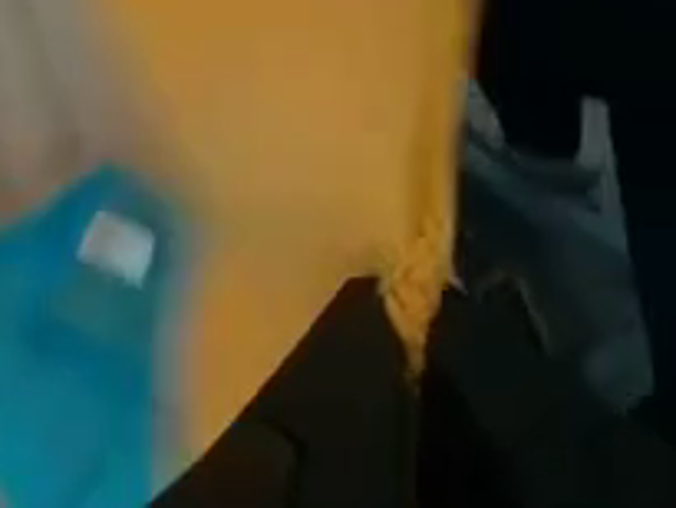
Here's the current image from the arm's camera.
Of the surface at (77, 199) and the surface at (522, 390), the shallower in depth is the surface at (522, 390).
The z-distance from the camera to the surface at (143, 384) is 18.0 in.
The scene depth at the surface at (140, 258) is 18.4 in.
The picture puts the surface at (364, 486) at a depth of 2.6 in.
